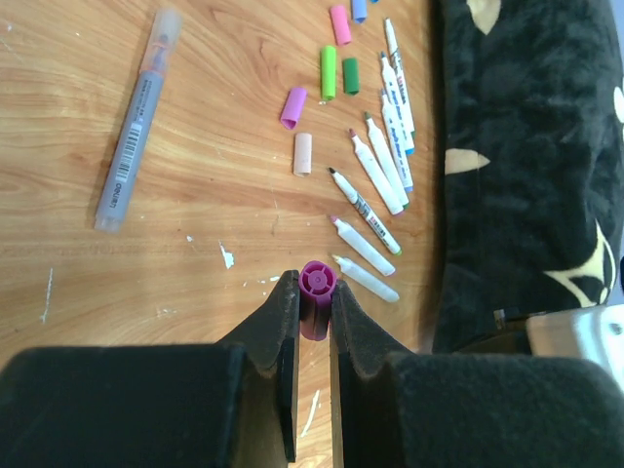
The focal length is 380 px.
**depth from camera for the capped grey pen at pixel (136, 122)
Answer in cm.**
The depth is 17.7 cm.

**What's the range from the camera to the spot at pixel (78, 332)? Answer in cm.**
16.2 cm from the camera.

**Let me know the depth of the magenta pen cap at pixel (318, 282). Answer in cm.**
It's about 12.7 cm away.

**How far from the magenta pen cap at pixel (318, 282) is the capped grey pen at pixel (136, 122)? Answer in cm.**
approx 12.0 cm

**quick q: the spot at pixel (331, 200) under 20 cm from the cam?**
no

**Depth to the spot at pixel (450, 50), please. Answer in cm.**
Estimated at 48.4 cm.

